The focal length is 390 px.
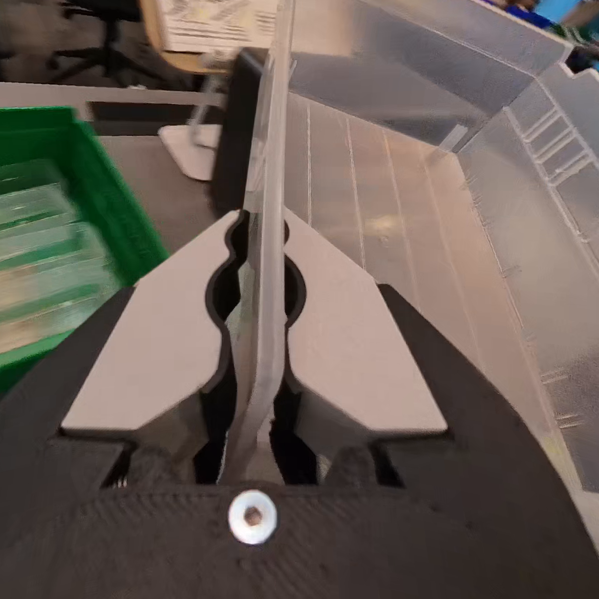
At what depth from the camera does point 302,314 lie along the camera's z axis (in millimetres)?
88

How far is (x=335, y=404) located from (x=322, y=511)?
19 mm

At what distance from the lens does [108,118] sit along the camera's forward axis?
0.59 metres

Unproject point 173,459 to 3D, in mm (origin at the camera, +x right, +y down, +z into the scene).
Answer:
(-24, 28, 72)

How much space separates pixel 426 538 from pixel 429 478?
11mm

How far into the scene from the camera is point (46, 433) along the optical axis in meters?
0.06

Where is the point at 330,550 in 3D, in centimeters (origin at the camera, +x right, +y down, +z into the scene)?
(0.3, 2.9, 5.1)

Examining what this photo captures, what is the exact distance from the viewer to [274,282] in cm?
9.4

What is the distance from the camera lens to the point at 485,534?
58 mm

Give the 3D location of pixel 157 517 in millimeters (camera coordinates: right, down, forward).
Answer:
(-19, 27, 51)

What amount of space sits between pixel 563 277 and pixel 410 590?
265mm

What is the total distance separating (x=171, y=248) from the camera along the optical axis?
45.6 cm

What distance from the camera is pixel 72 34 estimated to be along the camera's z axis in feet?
7.39

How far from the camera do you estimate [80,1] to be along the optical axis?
1.42 metres

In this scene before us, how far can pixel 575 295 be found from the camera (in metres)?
0.26
